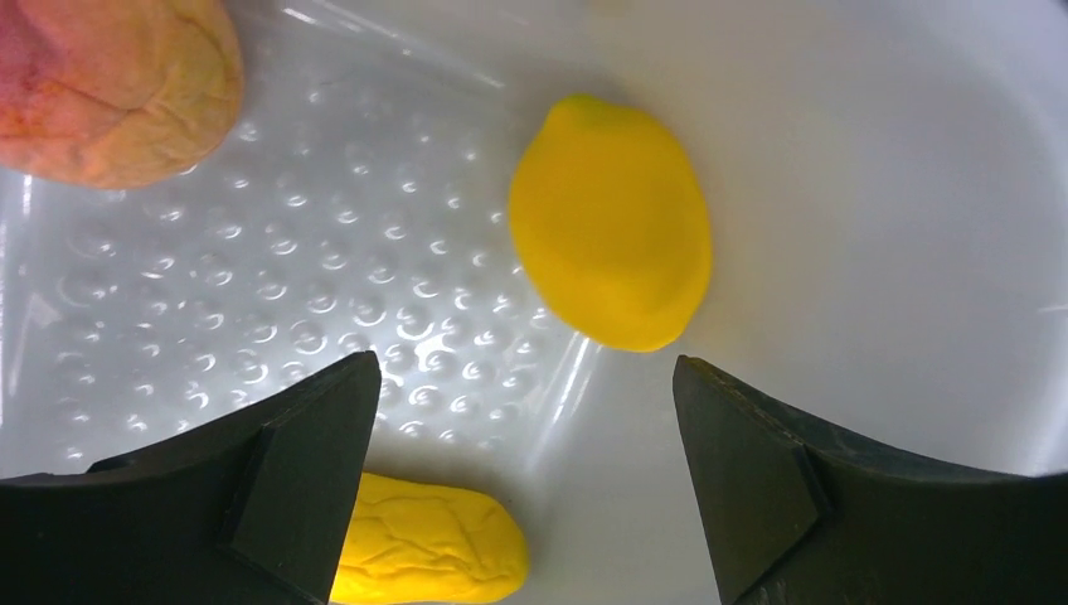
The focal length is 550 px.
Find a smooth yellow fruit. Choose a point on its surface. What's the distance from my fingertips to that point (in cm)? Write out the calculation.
Where the fingertips would meet: pixel (522, 371), depth ≈ 14.9 cm
Smooth yellow fruit: pixel (606, 202), depth ≈ 15.6 cm
Forward = object depth - fingertip depth = 15.6 - 14.9 = 0.7 cm
Right of the fingertips ≈ 2.4 cm
Down from the fingertips ≈ -4.7 cm
Distance = √(forward² + right² + down²) = √(0.7² + 2.4² + (-4.7)²) = 5.3 cm
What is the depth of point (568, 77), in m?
0.170
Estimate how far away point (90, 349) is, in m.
0.192
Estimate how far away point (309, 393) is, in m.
0.114
